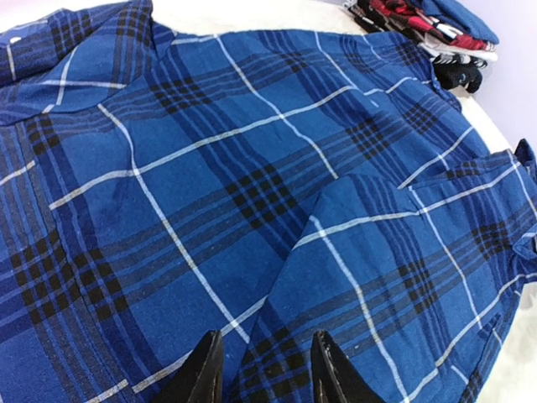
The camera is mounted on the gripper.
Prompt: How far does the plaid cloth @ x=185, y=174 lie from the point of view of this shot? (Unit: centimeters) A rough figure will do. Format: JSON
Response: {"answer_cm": 17}

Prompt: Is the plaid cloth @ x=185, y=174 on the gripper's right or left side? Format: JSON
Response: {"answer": "left"}

